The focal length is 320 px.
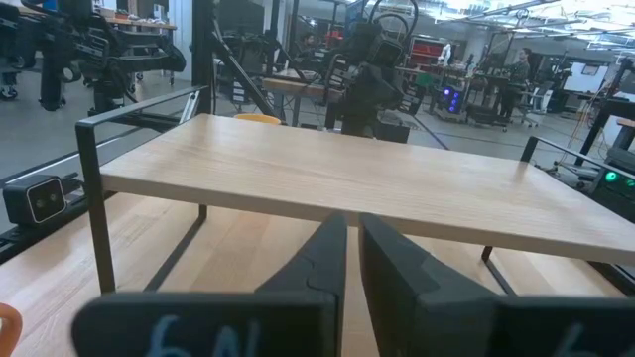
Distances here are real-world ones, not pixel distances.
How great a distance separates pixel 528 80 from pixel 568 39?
0.602 metres

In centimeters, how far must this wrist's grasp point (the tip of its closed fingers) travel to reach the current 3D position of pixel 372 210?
10.9

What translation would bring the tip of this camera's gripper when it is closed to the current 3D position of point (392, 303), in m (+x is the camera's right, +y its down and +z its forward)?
(0.007, 0.011, -0.034)

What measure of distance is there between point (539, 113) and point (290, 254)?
14.453 feet

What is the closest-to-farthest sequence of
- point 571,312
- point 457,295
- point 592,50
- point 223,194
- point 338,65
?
point 571,312, point 457,295, point 223,194, point 338,65, point 592,50

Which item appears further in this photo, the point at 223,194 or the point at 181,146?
the point at 181,146

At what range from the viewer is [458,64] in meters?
3.935

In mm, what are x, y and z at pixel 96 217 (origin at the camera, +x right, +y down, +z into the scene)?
(-147, 26, 213)

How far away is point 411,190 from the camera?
0.827 feet

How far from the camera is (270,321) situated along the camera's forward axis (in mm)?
34

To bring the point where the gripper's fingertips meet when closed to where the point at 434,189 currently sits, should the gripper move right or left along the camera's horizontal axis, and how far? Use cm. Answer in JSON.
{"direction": "right", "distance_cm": 8.4}

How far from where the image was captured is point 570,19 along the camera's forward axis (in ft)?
11.688

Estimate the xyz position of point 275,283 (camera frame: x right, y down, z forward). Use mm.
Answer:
(-8, 20, 63)

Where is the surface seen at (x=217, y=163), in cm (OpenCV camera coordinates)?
(-7.6, -1.2, 24.7)

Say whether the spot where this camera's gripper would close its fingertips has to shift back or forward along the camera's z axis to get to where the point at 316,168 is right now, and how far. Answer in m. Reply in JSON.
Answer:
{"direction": "forward", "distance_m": 0.156}

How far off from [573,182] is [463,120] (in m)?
1.440

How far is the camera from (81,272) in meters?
0.318

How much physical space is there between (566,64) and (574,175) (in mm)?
1545

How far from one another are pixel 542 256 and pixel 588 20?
14.668 ft

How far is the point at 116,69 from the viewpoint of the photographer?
0.693 metres

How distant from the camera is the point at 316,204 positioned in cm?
21.1

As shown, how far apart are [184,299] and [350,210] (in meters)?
0.182

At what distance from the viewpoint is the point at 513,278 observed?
0.413m

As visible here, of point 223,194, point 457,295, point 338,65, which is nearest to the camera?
point 457,295

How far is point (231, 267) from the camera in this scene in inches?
14.15

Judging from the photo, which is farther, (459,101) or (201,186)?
(459,101)

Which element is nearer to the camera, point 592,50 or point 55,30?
point 55,30
